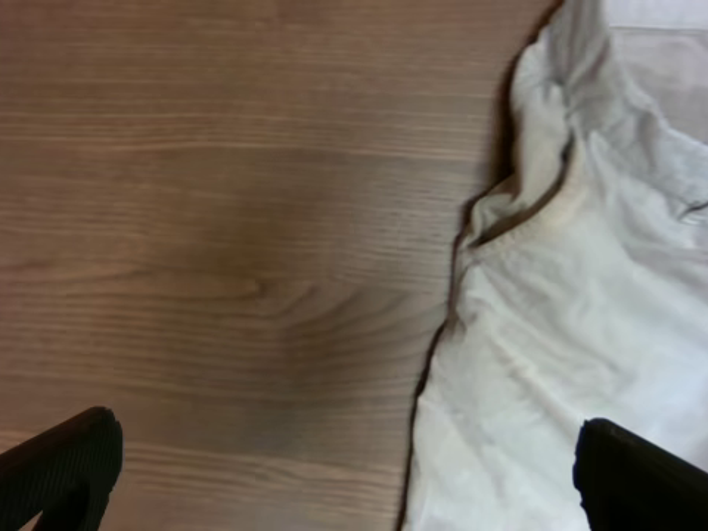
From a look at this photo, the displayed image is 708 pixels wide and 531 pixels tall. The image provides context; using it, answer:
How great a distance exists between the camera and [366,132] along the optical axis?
0.32 meters

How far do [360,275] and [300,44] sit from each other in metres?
0.16

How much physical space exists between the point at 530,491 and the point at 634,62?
29.5 centimetres

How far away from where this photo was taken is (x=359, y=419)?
327 mm

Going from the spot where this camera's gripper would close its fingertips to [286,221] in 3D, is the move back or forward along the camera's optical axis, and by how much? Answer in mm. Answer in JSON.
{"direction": "forward", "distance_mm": 230}

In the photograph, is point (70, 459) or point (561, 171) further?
point (561, 171)

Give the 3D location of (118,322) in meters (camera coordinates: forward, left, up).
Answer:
(0.331, 0.164, -0.039)

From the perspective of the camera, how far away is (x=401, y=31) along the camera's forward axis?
318 millimetres

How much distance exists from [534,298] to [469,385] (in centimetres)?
7.3

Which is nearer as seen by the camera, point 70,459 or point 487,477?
point 70,459

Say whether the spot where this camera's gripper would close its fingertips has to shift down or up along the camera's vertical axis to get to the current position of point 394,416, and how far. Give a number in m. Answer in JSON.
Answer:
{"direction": "down", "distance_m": 0.069}

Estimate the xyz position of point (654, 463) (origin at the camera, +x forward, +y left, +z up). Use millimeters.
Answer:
(73, -46, -31)

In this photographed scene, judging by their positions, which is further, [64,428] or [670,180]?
[670,180]

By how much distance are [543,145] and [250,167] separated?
0.645ft

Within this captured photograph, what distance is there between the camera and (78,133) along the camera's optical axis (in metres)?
0.33

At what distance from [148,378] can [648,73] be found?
0.40 m

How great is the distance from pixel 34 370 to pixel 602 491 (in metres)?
0.37

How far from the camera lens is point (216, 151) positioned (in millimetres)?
325

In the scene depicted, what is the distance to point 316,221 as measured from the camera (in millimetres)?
324

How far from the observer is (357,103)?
321 mm

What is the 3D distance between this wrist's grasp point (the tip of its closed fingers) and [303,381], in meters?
0.24

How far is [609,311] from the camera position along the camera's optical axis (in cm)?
31.9

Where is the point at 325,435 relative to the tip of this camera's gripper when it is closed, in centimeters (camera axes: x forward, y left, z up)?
(23.3, 1.8, -8.3)

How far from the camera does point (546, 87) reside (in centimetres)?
31.6

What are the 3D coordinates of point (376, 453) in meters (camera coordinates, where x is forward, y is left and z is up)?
(0.328, -0.016, -0.129)
